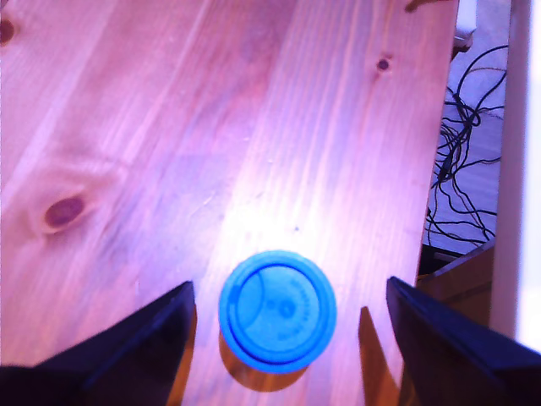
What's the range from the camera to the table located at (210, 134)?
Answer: 7.0 inches
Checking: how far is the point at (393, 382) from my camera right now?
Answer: 5.9 inches
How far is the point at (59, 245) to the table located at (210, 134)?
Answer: 3.1 inches
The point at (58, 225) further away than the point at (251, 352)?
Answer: yep
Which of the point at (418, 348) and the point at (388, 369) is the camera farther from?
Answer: the point at (388, 369)
